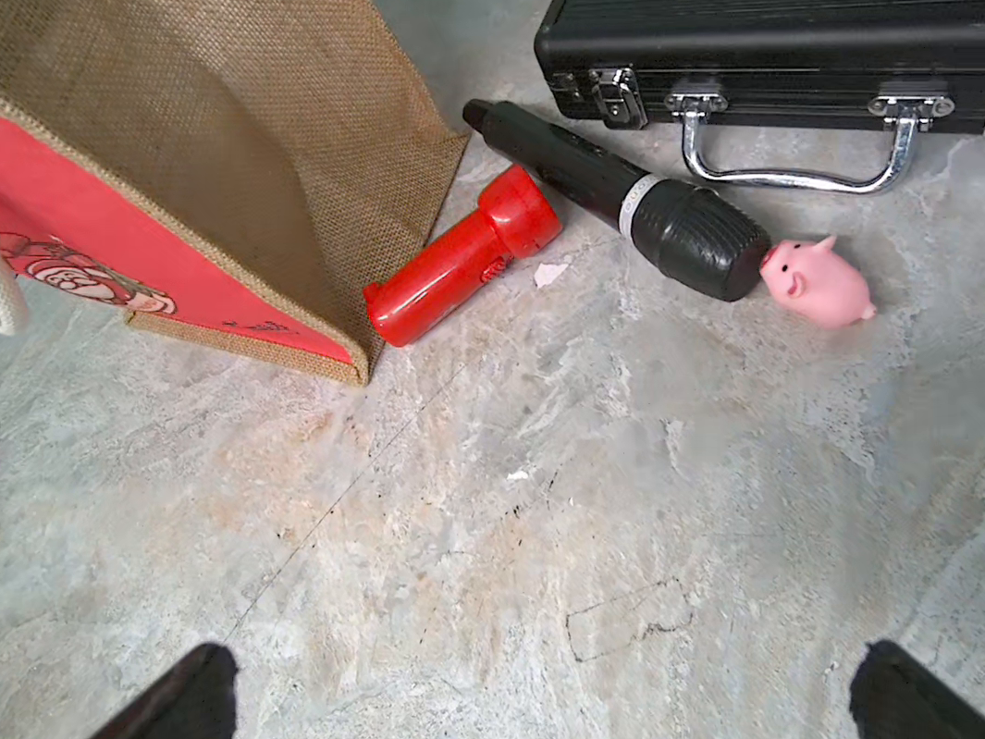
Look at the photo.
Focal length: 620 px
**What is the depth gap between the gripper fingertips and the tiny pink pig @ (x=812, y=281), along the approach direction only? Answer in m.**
Approximately 0.192 m

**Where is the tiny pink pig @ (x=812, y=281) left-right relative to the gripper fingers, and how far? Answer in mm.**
Right by 122 mm

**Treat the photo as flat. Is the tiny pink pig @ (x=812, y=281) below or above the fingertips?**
Above

